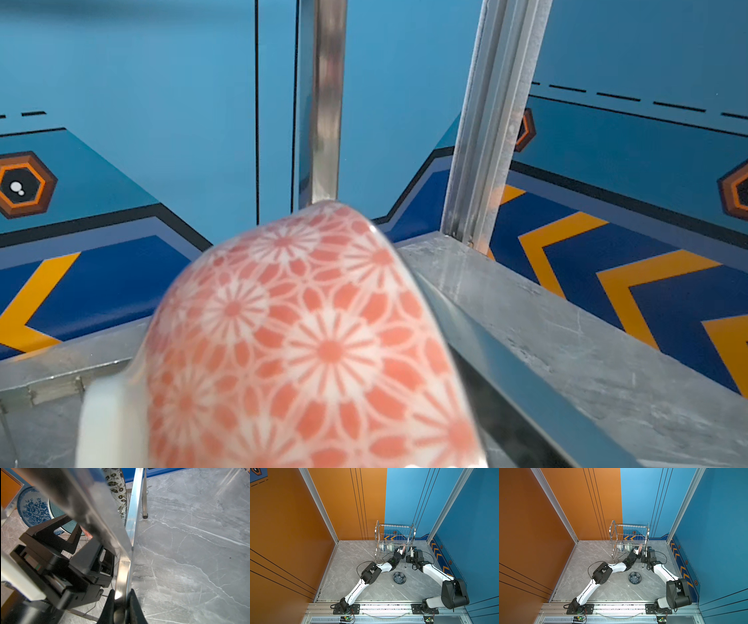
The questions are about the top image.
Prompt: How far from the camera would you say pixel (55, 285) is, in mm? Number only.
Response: 300

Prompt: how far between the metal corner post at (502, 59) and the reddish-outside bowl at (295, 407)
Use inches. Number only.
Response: 19.4

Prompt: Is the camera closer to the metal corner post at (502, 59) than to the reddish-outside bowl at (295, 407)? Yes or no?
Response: no

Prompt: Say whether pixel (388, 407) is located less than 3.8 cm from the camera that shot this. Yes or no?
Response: no

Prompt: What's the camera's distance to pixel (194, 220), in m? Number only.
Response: 0.363

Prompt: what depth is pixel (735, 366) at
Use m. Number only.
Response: 0.439

